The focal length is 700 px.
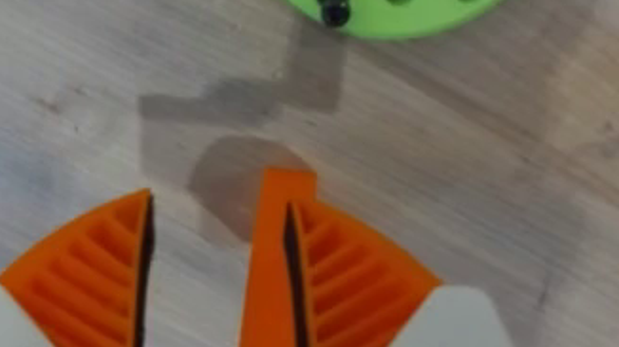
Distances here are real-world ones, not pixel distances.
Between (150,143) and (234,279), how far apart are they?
0.069 meters

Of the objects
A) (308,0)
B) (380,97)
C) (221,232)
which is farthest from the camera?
(221,232)

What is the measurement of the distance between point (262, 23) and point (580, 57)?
104 millimetres

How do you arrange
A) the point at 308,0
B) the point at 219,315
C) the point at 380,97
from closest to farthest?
the point at 308,0 < the point at 380,97 < the point at 219,315

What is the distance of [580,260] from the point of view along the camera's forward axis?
0.280 metres

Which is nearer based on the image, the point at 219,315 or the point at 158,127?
the point at 158,127

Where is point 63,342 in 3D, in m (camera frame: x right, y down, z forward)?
(-0.055, 0.038, 0.150)

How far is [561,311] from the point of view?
0.292 metres

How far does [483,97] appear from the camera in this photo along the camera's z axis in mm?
250

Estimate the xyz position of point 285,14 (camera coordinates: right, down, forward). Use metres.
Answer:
(-0.008, -0.053, 0.235)

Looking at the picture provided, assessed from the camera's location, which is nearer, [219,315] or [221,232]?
[221,232]

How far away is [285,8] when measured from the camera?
0.770 ft

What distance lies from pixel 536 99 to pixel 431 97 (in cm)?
3.4

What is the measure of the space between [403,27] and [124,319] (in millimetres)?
122

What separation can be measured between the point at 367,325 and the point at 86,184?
0.147 metres

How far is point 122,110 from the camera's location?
25.2cm

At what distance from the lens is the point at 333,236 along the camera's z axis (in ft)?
0.605

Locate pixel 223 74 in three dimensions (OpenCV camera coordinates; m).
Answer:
(-0.031, -0.035, 0.245)

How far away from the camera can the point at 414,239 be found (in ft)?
0.908

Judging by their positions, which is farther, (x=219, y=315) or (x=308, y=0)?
(x=219, y=315)

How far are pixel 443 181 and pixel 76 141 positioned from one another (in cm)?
13.8

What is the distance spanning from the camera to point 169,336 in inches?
11.90

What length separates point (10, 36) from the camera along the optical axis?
9.37 inches
